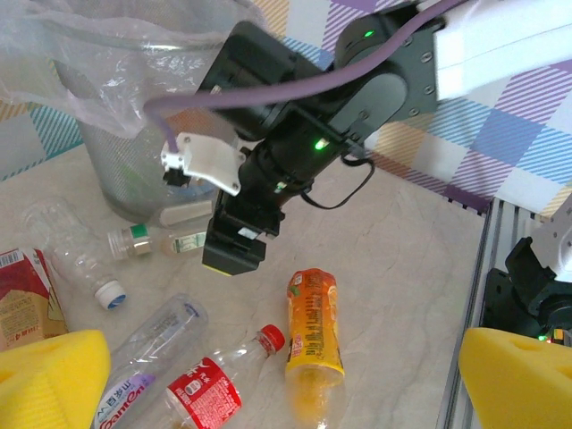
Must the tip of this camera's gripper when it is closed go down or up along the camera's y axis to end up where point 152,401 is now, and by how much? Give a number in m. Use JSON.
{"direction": "down", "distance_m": 0.154}

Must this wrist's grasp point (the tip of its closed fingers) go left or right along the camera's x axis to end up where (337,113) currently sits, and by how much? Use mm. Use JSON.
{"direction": "right", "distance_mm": 38}

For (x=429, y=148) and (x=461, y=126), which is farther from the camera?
(x=429, y=148)

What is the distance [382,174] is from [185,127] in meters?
0.43

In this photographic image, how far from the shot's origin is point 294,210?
0.60 meters

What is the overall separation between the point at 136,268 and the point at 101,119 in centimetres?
20.3

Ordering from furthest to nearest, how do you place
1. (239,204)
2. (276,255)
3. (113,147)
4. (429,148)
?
1. (429,148)
2. (276,255)
3. (113,147)
4. (239,204)

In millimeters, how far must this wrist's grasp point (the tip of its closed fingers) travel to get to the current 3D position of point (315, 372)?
299

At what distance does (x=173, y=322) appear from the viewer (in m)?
0.38

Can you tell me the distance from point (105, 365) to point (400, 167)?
2.532 ft

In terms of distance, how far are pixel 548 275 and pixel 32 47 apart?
572 millimetres

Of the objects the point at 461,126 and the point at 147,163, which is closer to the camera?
the point at 147,163

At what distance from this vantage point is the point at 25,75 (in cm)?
36.4

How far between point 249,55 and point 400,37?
0.321 feet

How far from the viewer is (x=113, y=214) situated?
53.8cm

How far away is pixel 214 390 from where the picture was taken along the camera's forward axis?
323 mm

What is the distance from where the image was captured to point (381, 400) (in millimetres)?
395

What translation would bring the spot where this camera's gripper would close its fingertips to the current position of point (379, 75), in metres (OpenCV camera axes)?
(0.061, -0.123, 0.125)

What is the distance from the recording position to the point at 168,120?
0.41m

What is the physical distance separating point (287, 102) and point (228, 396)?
10.52 inches

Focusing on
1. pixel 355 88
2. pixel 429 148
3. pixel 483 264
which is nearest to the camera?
pixel 355 88

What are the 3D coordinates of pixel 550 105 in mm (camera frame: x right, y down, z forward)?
(452, -185, 581)

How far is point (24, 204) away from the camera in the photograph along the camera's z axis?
530 mm

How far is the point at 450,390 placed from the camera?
0.41m

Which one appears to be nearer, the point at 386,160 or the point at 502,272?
the point at 502,272

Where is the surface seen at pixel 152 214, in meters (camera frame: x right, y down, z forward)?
(-0.191, -0.002, 0.520)

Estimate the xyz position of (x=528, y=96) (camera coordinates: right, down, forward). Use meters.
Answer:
(0.422, -0.202, 0.590)
